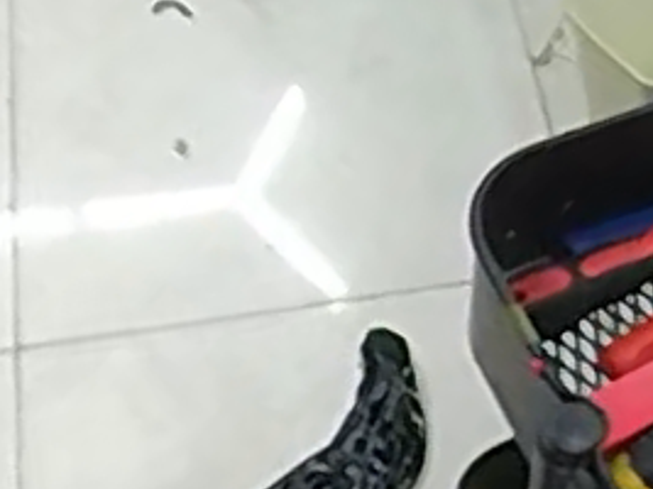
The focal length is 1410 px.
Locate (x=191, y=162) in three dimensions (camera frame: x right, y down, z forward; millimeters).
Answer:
(-152, -94, 1642)

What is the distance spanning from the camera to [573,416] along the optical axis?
1.720 feet

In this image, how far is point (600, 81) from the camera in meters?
0.643

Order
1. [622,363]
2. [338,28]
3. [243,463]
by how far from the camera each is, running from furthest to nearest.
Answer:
[338,28] > [243,463] > [622,363]

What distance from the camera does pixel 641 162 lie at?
2.112 feet

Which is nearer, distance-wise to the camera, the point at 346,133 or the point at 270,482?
the point at 270,482

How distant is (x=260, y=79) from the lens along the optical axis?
1671mm

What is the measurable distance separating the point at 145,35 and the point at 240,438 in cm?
60.9

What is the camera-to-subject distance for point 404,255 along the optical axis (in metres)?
1.740

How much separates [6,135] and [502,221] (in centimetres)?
119.9

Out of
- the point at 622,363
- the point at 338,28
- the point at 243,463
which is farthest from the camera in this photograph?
the point at 338,28

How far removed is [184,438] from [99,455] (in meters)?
0.084

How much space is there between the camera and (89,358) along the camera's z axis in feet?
4.682

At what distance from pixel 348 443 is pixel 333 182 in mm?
455

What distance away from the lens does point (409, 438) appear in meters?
1.386

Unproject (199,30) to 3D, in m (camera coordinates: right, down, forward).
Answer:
(-0.153, -0.260, 1.740)

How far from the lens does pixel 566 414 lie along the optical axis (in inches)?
20.70

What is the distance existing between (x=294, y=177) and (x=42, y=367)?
507 mm

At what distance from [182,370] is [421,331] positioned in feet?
0.791

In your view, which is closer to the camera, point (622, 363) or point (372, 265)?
point (622, 363)

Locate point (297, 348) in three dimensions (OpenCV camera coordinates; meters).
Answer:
(-0.028, 0.103, 1.413)

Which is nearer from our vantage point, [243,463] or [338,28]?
[243,463]

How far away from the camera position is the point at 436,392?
54.69 inches
